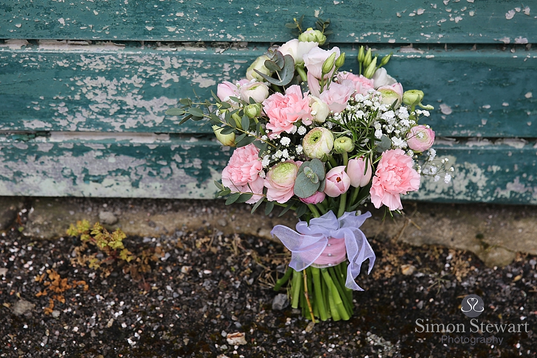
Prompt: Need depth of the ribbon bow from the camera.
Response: 861 millimetres.

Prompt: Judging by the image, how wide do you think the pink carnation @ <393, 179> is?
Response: About 72 millimetres.

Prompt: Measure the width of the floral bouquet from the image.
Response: About 270 millimetres.

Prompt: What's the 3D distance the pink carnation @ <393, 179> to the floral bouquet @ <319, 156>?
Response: 89 millimetres or so.

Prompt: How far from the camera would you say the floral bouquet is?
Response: Approximately 762 millimetres.

